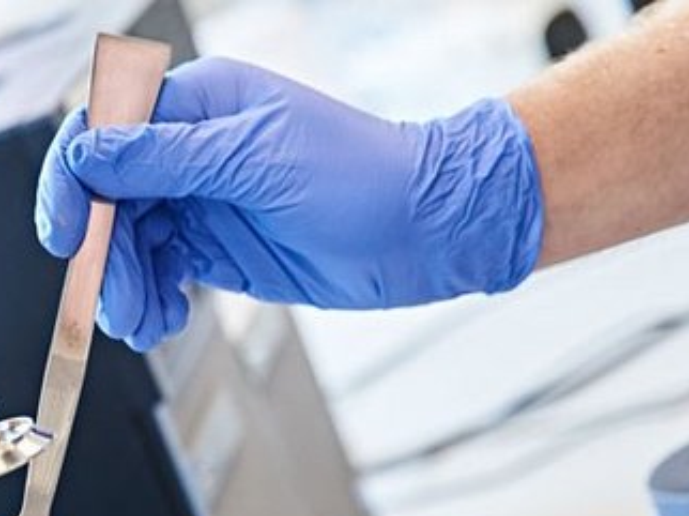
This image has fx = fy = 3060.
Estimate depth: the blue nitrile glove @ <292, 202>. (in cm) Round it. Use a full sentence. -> The blue nitrile glove @ <292, 202> lies at roughly 94cm from the camera.
